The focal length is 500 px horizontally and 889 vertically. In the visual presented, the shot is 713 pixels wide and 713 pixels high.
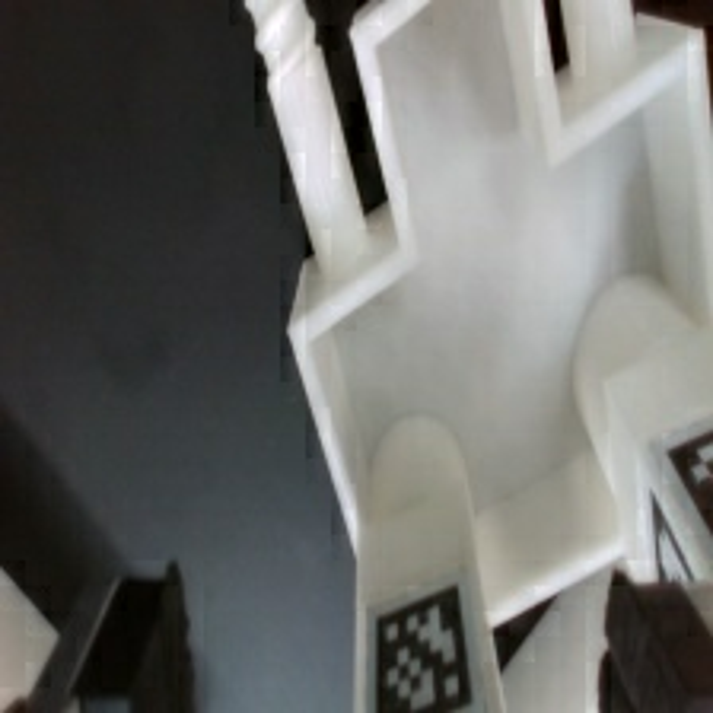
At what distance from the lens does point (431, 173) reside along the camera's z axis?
14.7 centimetres

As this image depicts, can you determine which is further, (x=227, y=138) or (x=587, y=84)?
(x=227, y=138)

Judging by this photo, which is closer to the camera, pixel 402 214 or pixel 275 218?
pixel 402 214

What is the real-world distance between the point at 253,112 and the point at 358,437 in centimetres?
6.4

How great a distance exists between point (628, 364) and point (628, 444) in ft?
0.05

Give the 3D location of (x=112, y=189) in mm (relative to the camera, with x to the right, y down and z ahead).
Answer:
(-76, -28, 154)

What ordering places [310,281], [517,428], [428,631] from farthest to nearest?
[517,428], [310,281], [428,631]

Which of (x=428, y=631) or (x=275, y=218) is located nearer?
(x=428, y=631)

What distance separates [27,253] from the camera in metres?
0.16

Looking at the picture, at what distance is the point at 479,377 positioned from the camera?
16.2 cm

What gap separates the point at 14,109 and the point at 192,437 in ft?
0.25

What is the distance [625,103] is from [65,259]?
0.16 m

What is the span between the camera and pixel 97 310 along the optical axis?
0.16m

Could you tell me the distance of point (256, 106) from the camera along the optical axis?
14.7 cm

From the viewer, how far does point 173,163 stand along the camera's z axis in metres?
0.15

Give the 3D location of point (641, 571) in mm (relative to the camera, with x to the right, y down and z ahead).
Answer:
(71, 32, 129)

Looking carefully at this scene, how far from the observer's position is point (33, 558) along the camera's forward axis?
0.613 feet

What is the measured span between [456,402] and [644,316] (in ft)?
0.18

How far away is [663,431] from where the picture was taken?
0.11m

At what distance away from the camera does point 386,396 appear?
0.538 ft

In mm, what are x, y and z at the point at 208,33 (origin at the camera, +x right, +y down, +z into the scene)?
(-43, -50, 143)

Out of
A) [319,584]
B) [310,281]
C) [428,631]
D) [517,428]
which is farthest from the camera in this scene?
[319,584]

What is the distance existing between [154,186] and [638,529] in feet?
0.47
